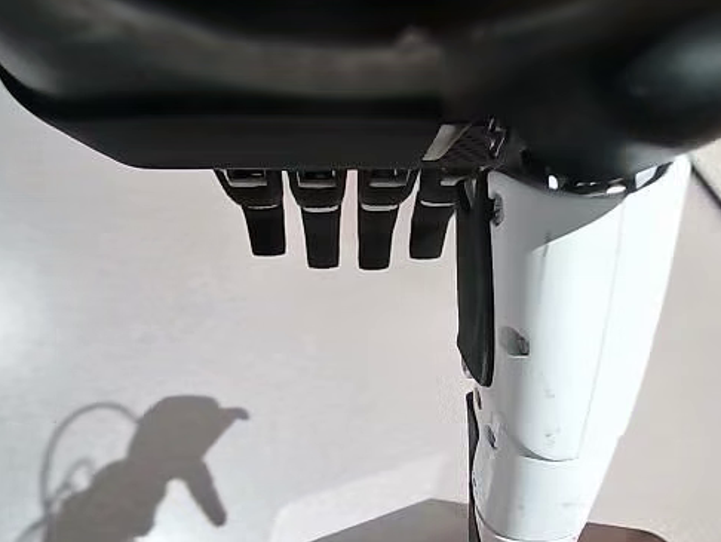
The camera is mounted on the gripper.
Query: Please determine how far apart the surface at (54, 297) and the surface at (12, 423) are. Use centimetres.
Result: Straight line: 16.5 cm.
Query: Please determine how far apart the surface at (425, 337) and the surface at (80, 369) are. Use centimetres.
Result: Straight line: 51.7 cm.
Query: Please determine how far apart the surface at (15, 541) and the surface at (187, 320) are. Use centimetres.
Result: Straight line: 31.4 cm.
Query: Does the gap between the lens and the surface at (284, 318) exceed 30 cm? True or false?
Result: true
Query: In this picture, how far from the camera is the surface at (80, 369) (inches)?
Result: The camera is 23.8 in from the surface at (80, 369).
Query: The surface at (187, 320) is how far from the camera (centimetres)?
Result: 69.0 cm from the camera.
